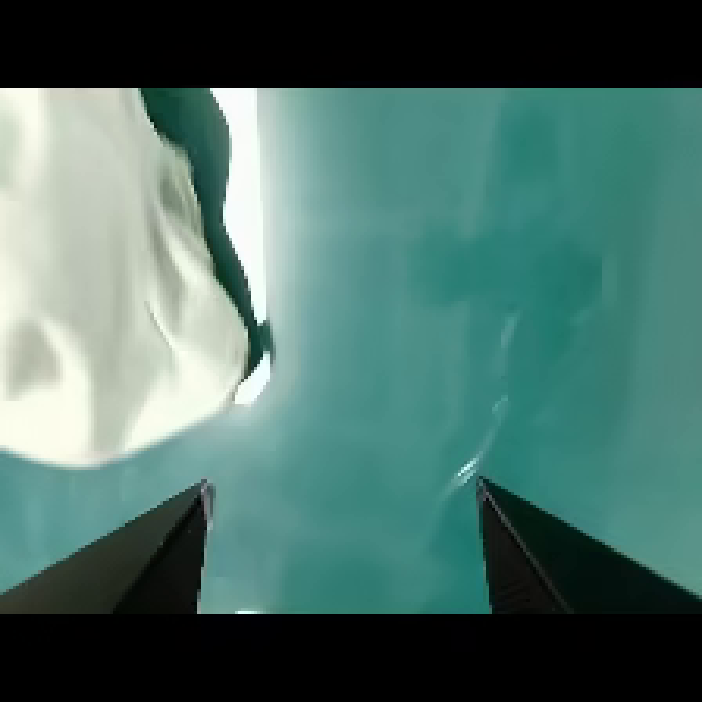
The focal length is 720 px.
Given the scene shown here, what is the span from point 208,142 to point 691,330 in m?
0.201

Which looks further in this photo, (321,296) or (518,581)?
(321,296)

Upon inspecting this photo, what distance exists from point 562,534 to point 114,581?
0.080 m

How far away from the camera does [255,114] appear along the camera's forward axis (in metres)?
0.284

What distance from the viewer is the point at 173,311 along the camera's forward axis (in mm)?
279

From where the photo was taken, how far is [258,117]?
0.284 meters

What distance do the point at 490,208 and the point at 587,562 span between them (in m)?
0.185

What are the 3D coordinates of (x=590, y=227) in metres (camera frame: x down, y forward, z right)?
(-0.061, 0.268, 0.106)

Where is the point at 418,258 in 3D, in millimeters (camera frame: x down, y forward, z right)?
(-53, 287, 45)

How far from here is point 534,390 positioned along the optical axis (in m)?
0.293

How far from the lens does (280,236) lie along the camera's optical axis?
298 millimetres

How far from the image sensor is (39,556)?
1.260 ft

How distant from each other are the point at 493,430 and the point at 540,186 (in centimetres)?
10.0

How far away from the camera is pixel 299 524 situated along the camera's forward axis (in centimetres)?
34.0

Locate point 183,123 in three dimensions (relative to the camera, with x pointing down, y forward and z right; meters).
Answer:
(-0.108, 0.291, -0.049)

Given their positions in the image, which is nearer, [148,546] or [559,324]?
[148,546]

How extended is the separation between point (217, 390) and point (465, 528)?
0.126m

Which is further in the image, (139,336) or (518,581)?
(139,336)

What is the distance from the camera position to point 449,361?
0.983 ft

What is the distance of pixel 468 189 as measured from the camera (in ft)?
0.899
